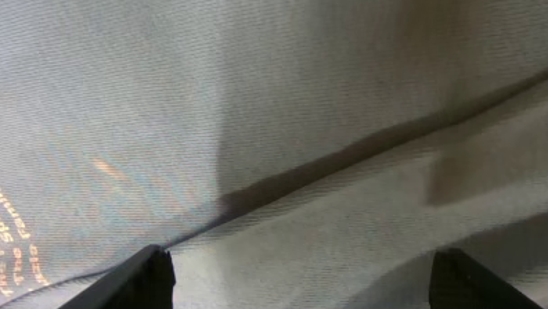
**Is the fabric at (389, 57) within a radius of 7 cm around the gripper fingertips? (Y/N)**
Y

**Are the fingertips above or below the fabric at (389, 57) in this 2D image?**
below

